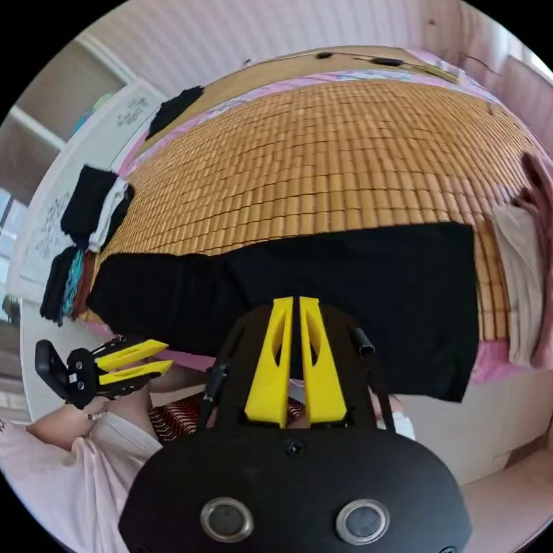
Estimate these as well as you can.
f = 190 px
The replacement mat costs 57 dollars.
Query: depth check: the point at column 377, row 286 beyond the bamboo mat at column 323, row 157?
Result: No.
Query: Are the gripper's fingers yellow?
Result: Yes, they are yellow.
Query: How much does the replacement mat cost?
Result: The replacement mat costs 57 dollars.
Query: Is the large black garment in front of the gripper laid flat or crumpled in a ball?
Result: It is laid out flat.
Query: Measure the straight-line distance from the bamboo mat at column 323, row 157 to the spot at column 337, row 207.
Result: About 14 cm.
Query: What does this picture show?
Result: A fisheye view shows a gripper with yellow fingers over a black garment spread on a bed with a bamboo mat, with a second gripper to the left and more clothes around the edges.
